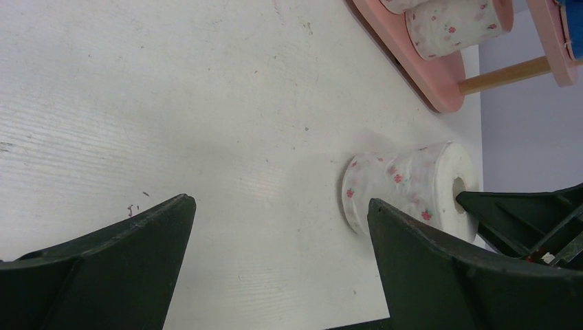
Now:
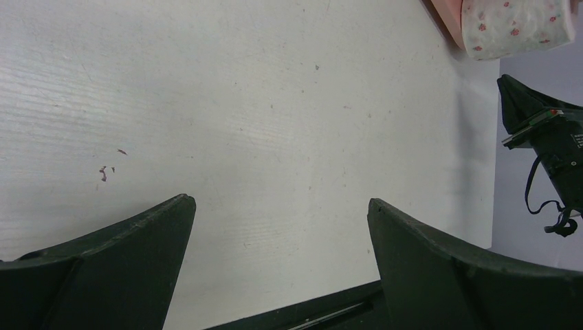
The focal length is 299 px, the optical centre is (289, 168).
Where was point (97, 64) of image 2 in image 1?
[134, 128]
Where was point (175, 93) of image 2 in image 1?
[190, 149]
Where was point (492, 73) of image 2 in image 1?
[474, 131]
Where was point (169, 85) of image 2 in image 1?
[186, 143]
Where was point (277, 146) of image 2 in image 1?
[270, 193]
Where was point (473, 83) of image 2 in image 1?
[454, 140]
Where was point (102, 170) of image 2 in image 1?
[130, 208]
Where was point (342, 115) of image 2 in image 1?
[329, 168]
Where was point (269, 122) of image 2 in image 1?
[264, 173]
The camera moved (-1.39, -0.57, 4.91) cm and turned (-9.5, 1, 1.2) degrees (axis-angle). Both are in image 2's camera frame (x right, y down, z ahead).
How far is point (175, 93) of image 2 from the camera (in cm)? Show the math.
Same point in image 1: (190, 149)
Lens distortion: small
Corrected for the turn = (190, 149) rotated by (9.5, -1, -1.2) degrees = (181, 100)
Parallax in y = 100 - 93 = 7 px, too small to triangulate
Depth by eye ≈ 19.7 cm
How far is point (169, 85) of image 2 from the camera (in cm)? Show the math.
Same point in image 1: (186, 143)
Lens distortion: small
Corrected for the turn = (186, 143) rotated by (9.5, -1, -1.2) degrees = (176, 94)
Parallax in y = 94 - 85 = 9 px, too small to triangulate
Depth by eye ≈ 19.5 cm
